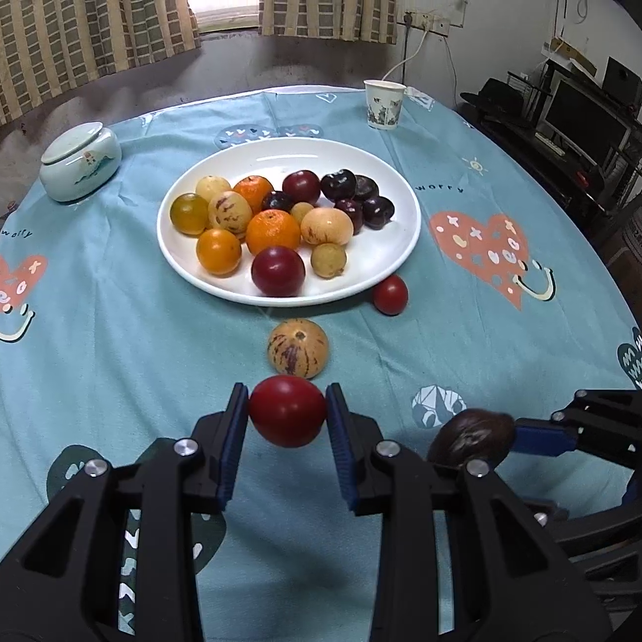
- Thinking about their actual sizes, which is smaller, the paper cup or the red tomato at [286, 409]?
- the red tomato
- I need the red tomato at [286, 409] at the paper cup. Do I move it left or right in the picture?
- right
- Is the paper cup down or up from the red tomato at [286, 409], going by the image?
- up
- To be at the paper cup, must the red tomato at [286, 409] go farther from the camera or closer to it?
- farther
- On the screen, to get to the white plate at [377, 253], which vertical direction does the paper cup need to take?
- down
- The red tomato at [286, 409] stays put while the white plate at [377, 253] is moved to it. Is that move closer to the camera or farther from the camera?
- closer
